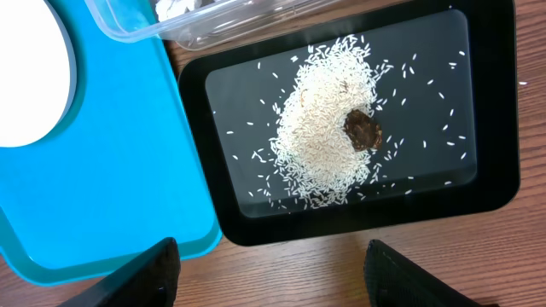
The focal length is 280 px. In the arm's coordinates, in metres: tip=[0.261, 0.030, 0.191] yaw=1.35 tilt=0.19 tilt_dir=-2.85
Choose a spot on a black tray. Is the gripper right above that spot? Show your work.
Black tray: at (257, 224)
Where the gripper would land: (289, 137)
Gap right in the image ≈ -0.034 m
Gap up in the image ≈ -0.101 m
Image right, in the arm's axes = (cos(yaw), sin(yaw)) = (cos(1.35), sin(1.35)) = (0.219, 0.976)
Image up, in the arm's axes = (-sin(yaw), cos(yaw)) = (-0.976, 0.219)
Move = gap right · image right + gap up · image up = -0.034 · (0.219, 0.976) + (-0.101) · (-0.976, 0.219) = (0.091, -0.055) m
Goal = tip + move = (0.261, 0.030) + (0.091, -0.055) = (0.352, -0.025) m
Length of the move = √(0.091² + (-0.055)²) = 0.106 m
Lined up (within 0.02 m)? 0.106 ≥ 0.02, so no
